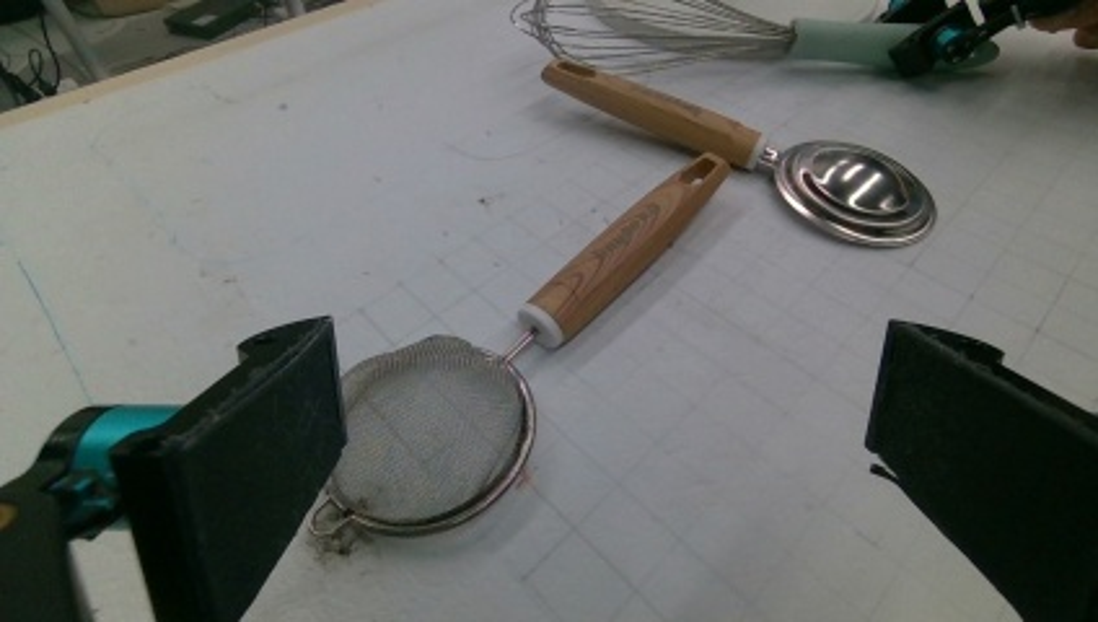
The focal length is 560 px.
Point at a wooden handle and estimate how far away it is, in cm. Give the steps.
Location: (679, 123)
Edge pixels: (545, 72), (759, 151)
Apparent span = √((759 − 545)² + (151 − 72)²) = 228 px
Actual span ≈ 12.1 cm
Distance from the camera = focal length × actual span ÷ apparent span = 560 × 12.1 ÷ 228 = 29.7 cm
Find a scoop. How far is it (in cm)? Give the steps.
Location: (845, 185)
Edge pixels: (591, 105), (933, 219)
Apparent span = √((933 − 591)² + (219 − 105)²) = 360 px
Actual span ≈ 17.3 cm
Distance from the camera = focal length × actual span ÷ apparent span = 560 × 17.3 ÷ 360 = 26.9 cm
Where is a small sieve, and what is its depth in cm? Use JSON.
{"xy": [436, 395], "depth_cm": 19.4}
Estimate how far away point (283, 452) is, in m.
0.074
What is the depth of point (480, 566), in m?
0.159
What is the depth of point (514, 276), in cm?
23.4
